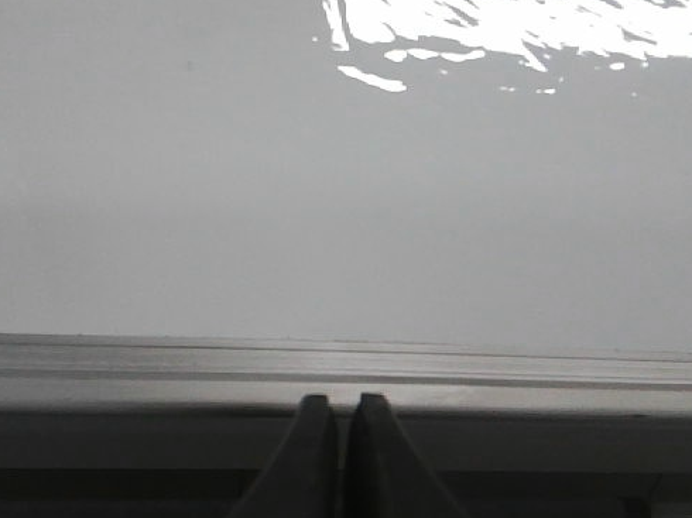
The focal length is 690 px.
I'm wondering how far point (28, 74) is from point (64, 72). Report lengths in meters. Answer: 0.009 meters or so.
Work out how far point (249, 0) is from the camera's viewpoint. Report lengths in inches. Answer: 7.3 inches.
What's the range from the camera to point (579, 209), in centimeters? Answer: Looks like 19.3 centimeters.
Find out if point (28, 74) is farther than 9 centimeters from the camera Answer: yes
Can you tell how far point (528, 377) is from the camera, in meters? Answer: It's 0.184 meters away.
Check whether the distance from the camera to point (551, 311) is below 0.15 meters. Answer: no
